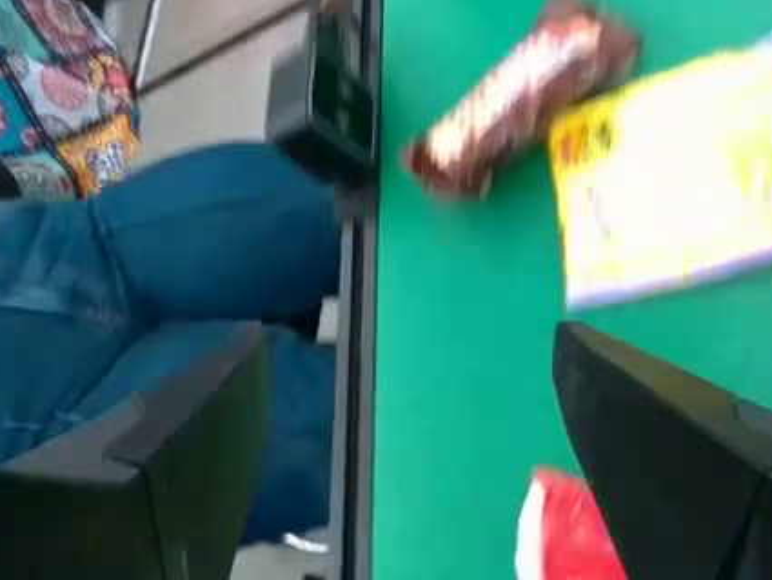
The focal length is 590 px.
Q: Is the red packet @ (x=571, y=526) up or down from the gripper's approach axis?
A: Down
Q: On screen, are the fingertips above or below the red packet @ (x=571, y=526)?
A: Above
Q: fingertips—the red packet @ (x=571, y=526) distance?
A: 0.10 m
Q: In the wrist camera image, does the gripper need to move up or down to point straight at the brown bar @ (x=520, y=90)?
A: Up
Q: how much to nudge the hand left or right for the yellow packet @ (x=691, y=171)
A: Right: 0.10 m
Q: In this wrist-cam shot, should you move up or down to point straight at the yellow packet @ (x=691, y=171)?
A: Up
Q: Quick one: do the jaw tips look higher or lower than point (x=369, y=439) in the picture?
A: Higher
